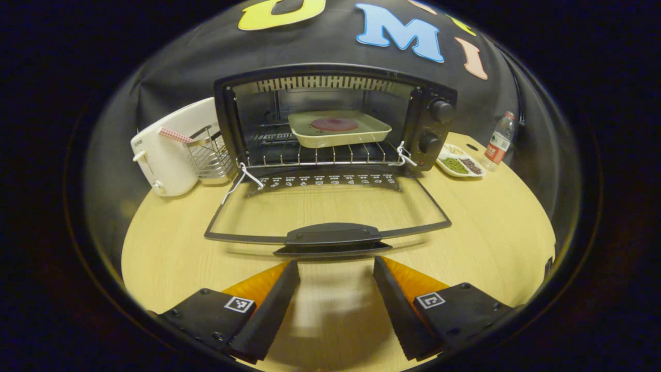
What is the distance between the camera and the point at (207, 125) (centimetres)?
25.6 cm
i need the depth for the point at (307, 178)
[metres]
0.267 m
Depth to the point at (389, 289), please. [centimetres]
9.2 cm
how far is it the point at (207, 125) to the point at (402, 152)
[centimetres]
39.0 cm
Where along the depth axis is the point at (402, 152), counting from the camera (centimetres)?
25.1 cm
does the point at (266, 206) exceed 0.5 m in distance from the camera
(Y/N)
N
